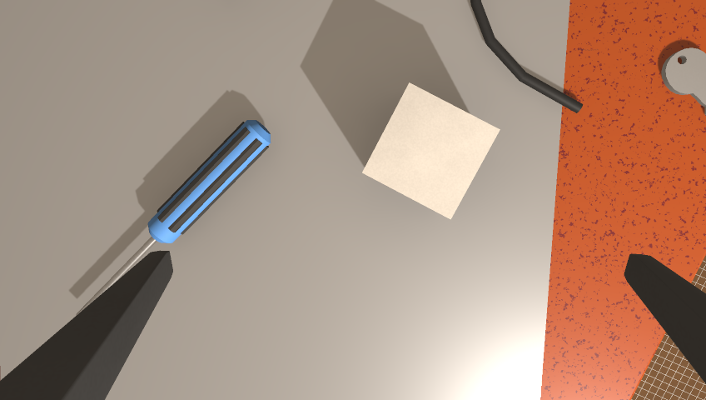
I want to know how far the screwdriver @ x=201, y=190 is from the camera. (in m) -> Estimated at 0.238 m.
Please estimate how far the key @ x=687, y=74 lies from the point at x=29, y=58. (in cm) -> 32.3 cm
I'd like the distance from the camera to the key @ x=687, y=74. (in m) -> It's about 0.230 m away.
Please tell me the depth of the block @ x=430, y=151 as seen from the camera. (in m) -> Estimated at 0.203 m.
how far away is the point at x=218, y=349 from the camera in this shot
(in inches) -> About 10.2 in from the camera.
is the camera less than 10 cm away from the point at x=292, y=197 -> No
